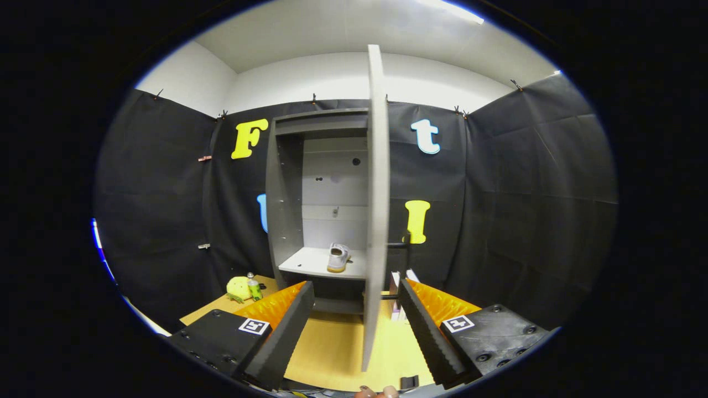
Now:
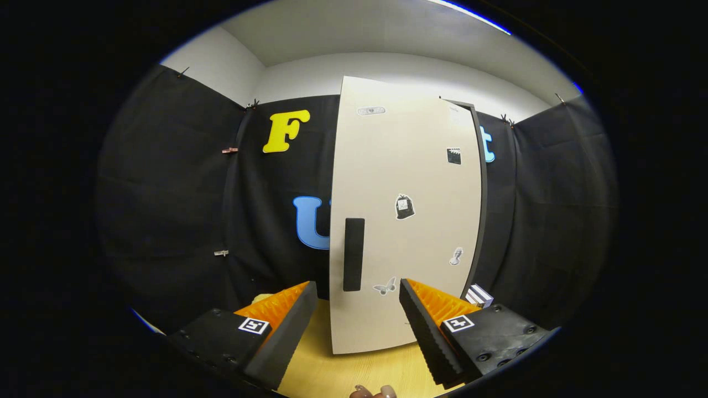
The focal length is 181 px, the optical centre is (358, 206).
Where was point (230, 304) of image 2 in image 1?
[214, 291]
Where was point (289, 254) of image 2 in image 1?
[258, 243]
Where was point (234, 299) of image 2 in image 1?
[217, 285]
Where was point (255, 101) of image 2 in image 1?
[224, 112]
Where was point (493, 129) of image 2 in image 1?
[442, 121]
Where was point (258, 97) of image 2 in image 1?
[227, 107]
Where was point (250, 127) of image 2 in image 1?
[220, 136]
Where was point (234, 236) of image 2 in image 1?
[214, 231]
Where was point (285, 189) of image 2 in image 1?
[251, 189]
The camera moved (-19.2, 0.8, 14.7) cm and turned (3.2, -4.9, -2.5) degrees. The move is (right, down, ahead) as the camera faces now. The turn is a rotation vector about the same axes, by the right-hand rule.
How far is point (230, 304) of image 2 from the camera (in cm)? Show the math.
Match in image 1: (214, 291)
Lens distortion: too large to triangulate
Estimated depth ≈ 71.4 cm
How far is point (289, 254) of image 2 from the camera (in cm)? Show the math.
Match in image 1: (258, 243)
Lens distortion: too large to triangulate
Estimated depth ≈ 85.3 cm
